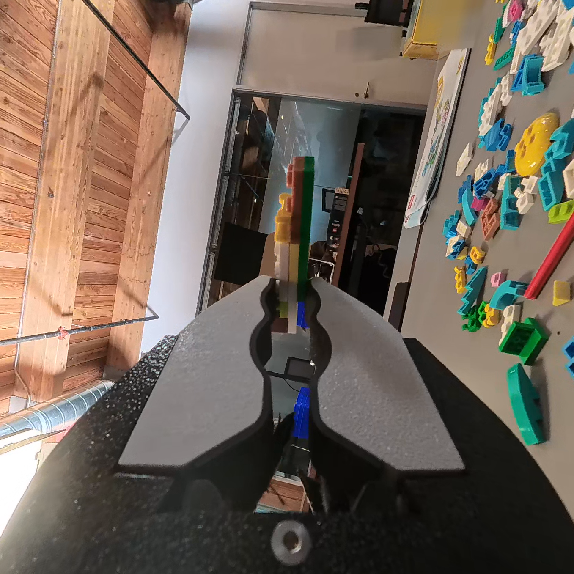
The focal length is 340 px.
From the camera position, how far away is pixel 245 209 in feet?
13.64

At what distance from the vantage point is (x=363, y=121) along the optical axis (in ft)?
12.96

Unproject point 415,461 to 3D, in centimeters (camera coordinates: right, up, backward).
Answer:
(2.4, -3.3, -6.3)

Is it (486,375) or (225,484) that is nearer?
(225,484)

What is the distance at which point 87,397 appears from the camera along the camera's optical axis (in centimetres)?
280.5

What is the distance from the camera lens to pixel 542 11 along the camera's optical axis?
0.683ft

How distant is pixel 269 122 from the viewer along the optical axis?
13.450 feet

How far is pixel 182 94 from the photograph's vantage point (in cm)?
418.3

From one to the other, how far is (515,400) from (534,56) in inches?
7.77

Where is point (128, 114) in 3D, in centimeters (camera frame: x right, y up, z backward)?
(-177.3, 189.3, -393.4)

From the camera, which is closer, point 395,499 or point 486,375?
point 395,499

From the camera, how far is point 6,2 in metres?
2.52

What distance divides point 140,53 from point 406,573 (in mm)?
4998

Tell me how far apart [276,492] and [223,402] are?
9.905ft

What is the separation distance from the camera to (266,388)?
7.8 centimetres

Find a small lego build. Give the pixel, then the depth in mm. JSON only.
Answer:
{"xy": [303, 215], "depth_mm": 110}

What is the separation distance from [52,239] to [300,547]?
3542mm
